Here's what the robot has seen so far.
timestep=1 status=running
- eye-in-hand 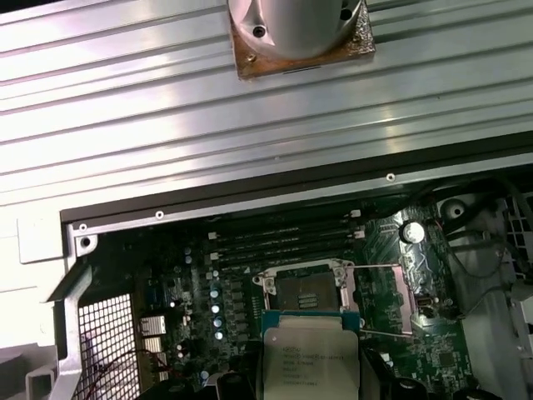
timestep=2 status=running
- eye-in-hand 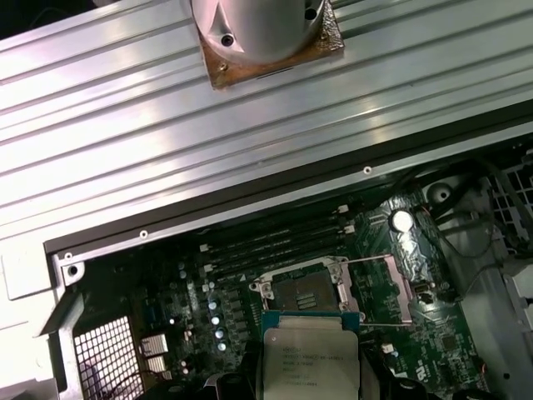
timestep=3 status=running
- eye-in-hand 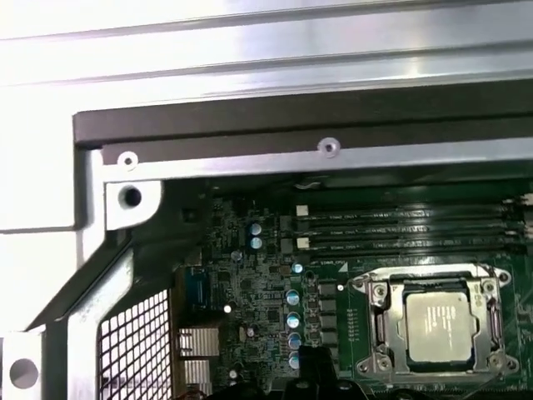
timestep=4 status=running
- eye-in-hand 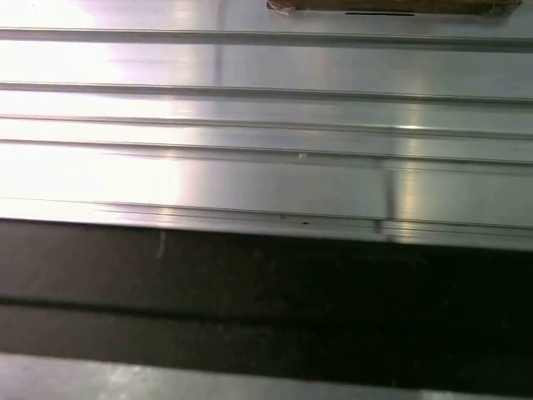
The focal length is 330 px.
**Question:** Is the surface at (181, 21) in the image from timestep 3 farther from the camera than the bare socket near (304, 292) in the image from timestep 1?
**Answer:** no

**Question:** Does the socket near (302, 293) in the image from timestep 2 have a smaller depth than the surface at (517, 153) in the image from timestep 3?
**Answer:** no

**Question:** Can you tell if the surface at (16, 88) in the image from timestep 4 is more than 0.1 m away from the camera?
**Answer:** yes

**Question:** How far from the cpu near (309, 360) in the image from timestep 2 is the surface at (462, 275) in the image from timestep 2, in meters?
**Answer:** 0.247

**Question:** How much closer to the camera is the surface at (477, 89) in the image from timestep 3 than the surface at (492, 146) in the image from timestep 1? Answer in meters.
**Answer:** 0.110

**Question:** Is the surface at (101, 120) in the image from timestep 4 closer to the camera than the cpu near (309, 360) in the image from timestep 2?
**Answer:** no

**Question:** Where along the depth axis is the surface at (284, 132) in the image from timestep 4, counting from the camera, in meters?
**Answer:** 0.219

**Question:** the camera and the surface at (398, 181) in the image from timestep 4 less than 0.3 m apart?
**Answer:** yes

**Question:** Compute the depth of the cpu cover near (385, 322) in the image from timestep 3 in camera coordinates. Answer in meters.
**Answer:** 0.212

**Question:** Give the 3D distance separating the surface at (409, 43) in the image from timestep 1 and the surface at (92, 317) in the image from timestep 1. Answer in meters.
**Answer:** 0.420

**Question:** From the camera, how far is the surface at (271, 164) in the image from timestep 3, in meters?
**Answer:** 0.080

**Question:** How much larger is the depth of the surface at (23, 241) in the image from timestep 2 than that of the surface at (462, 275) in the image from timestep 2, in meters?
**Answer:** 0.055

